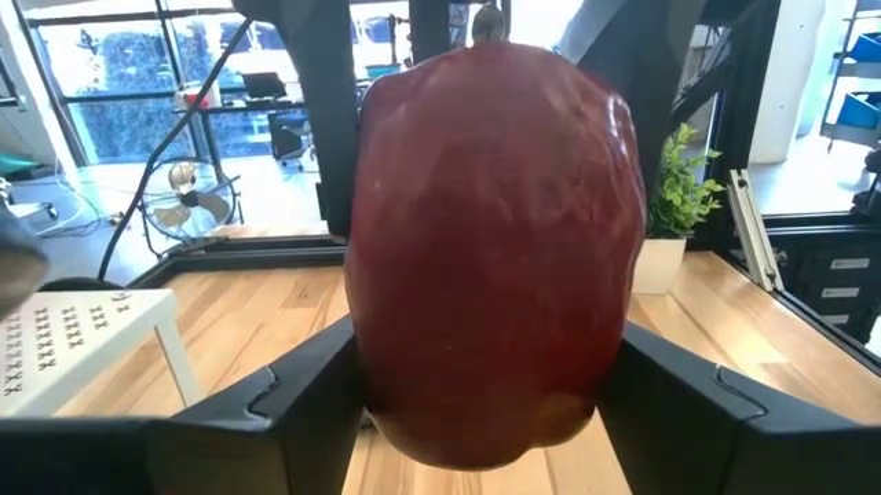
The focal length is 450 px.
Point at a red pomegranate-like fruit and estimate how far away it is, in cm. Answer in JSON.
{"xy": [500, 208], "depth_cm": 6.9}
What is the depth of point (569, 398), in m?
0.082
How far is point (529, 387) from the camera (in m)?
0.078
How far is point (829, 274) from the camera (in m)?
0.572
